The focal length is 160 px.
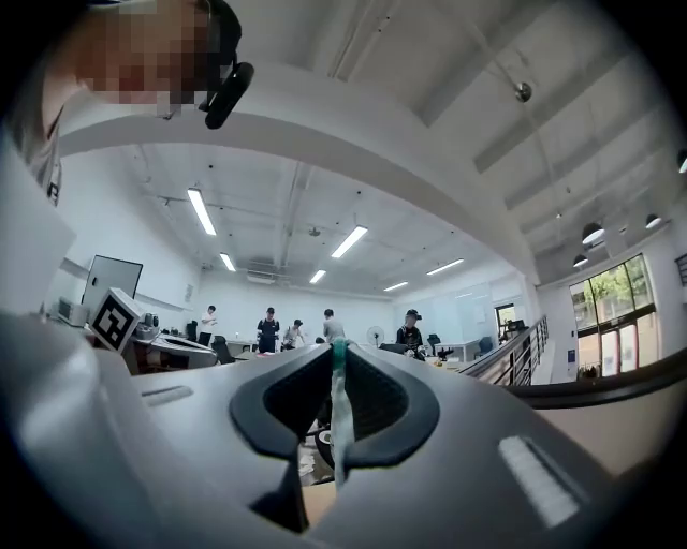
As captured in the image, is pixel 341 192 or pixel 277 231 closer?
pixel 341 192

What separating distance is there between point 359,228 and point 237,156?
88.61 inches

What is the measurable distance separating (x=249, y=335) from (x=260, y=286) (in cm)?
171.8

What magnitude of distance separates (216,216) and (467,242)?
6.888m

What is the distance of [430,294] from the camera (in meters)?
5.501

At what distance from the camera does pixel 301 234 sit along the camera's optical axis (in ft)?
13.423

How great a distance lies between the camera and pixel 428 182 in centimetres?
94.2

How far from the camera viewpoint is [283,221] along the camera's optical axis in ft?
11.244

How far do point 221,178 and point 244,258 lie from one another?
3271 millimetres

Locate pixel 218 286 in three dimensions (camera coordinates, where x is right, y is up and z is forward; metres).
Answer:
(-4.359, -0.623, 4.848)

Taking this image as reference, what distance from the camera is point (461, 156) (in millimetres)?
2072

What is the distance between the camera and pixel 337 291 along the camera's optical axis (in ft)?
20.215

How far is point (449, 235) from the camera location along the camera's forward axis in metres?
4.162

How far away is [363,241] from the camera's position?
4.562 m

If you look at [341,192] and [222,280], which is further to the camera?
[222,280]

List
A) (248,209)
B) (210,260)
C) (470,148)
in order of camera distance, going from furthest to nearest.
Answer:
1. (210,260)
2. (248,209)
3. (470,148)

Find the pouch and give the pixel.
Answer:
(339, 412)

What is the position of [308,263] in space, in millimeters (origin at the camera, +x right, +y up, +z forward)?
(-1238, 211, 5737)
